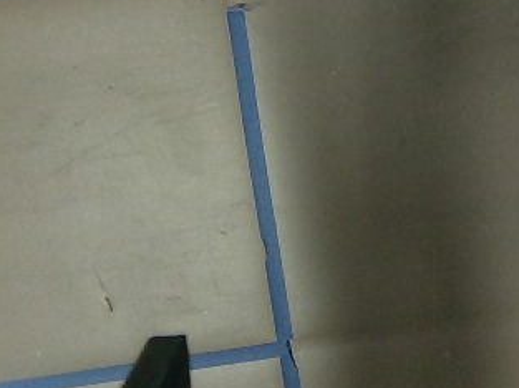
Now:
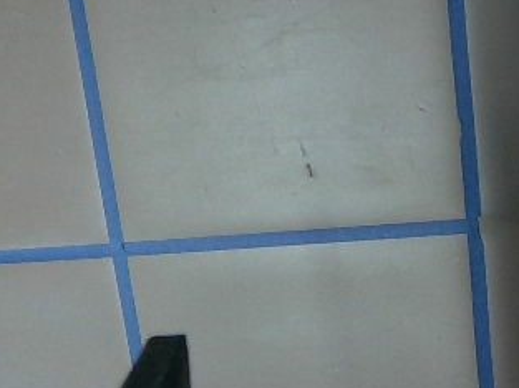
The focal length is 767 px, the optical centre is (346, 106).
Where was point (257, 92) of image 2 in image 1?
[47, 224]
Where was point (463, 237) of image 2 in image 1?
[276, 362]
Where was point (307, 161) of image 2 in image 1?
[106, 294]
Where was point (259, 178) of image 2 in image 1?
[55, 315]
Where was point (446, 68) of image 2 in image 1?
[247, 190]
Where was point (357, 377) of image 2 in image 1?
out of view
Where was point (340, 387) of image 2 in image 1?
out of view
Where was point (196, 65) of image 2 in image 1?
out of view
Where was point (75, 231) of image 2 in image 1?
out of view
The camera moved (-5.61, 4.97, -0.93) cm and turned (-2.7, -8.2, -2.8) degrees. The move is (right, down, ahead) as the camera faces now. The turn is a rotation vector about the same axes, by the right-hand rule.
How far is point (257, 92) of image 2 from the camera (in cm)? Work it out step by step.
Match in image 1: (47, 224)
Lens distortion: small
Without the rotation = (47, 224) rotated by (2.7, 8.2, 2.8) degrees = (165, 171)
Parallax in x = 165 - 257 = -92 px
Pixels from centre = 165 - 346 = -181 px
Depth = (focal length * move right - pixels from centre * move ahead) / parallax = (767 * (-5.61) - (-181) * (-0.93)) / (-92) = (-4302.87 - 168.33) / (-92) = -4471.2 / (-92) = 48.6 cm
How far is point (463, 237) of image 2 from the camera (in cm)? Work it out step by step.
Match in image 1: (276, 362)
Lens distortion: small
Without the rotation = (276, 362) rotated by (2.7, 8.2, 2.8) degrees = (375, 321)
Parallax in x = 375 - 463 = -88 px
Pixels from centre = 375 - 346 = 29 px
Depth = (focal length * move right - pixels from centre * move ahead) / parallax = (767 * (-5.61) - 29 * (-0.93)) / (-88) = (-4302.87 - (-26.97)) / (-88) = -4275.9 / (-88) = 48.6 cm
